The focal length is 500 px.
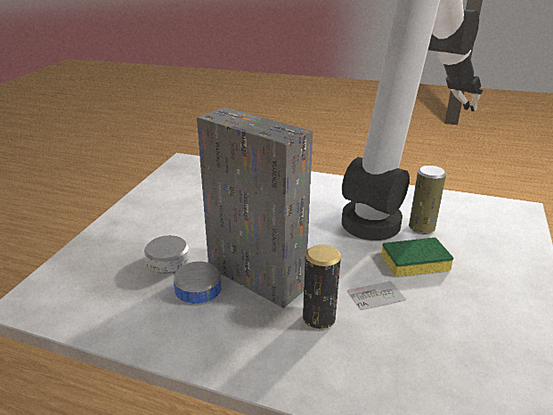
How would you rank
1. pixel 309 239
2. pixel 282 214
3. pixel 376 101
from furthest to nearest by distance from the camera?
1. pixel 309 239
2. pixel 376 101
3. pixel 282 214

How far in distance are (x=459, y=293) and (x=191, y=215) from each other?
1.868 ft

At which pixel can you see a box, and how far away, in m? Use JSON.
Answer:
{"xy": [256, 200], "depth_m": 0.778}

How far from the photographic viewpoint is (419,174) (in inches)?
39.17

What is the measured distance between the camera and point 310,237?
1034 millimetres

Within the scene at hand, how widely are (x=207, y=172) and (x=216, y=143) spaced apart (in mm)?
63

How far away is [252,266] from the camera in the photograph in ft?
2.797

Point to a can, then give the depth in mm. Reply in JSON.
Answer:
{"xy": [426, 199], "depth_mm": 1003}

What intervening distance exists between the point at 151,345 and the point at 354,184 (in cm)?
49.7

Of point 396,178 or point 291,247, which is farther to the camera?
point 396,178

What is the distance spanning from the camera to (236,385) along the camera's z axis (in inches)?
27.72

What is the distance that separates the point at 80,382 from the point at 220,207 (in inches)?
53.19

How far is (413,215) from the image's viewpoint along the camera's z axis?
104.0cm

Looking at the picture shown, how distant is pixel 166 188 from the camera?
1217 millimetres

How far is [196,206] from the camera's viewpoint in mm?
1142

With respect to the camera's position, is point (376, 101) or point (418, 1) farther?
point (376, 101)

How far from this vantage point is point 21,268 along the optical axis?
2.428m

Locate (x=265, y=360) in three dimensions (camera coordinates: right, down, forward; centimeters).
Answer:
(-1.6, 22.9, 74.5)

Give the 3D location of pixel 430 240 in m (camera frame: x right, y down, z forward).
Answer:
(0.293, 0.062, 0.976)
